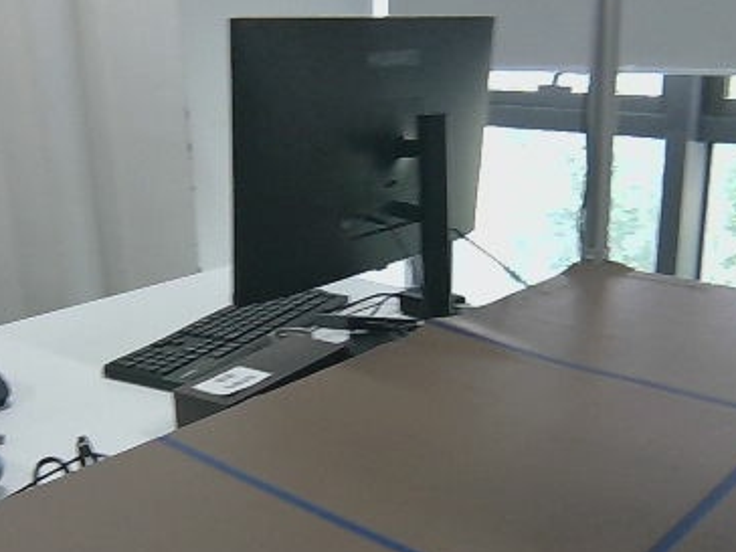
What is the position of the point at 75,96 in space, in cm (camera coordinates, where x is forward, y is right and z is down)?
(234.9, -73.2, -45.1)

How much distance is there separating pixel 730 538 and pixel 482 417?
25.1 cm

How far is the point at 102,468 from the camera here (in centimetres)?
74.8

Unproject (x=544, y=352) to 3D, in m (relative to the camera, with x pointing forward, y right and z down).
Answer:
(1.024, 0.191, 0.084)

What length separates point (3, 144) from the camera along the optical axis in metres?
2.463

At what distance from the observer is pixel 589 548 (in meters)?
0.650

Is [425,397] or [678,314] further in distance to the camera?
[678,314]

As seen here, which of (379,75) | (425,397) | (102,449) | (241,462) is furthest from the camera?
(379,75)

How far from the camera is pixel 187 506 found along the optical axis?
0.690 m

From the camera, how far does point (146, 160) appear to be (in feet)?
7.536

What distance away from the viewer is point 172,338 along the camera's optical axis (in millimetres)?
1264

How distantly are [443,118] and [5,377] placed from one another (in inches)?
25.67

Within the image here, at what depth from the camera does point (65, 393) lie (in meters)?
1.127

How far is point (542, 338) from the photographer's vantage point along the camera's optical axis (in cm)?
106.7

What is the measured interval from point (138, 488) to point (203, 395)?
8.38 inches

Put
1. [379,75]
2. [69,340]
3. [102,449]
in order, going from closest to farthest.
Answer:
[102,449]
[379,75]
[69,340]

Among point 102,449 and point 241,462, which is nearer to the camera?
point 241,462

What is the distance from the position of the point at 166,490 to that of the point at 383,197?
60.3 centimetres

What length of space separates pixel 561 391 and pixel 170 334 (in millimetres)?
617

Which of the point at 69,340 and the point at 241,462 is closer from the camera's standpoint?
the point at 241,462

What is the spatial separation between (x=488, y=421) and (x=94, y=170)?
177.2cm

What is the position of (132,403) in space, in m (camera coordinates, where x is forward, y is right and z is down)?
(1.102, -0.282, 0.152)

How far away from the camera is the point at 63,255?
2462 millimetres
